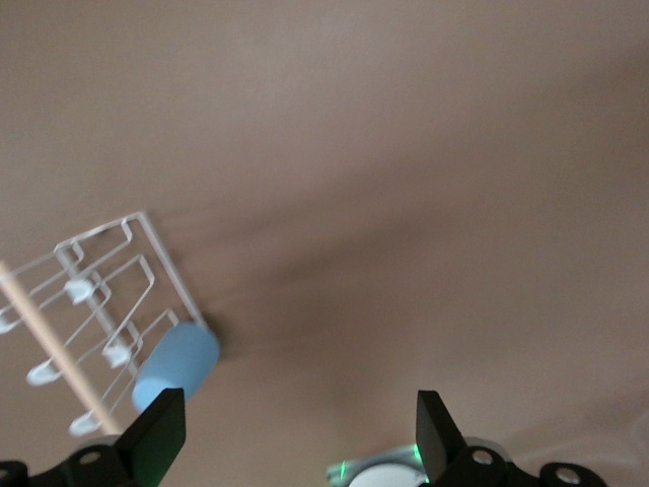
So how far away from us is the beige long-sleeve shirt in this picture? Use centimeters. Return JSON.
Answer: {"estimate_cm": null}
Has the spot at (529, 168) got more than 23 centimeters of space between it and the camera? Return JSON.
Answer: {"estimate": true}
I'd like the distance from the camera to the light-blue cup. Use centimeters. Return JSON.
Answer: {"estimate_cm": 47.3}
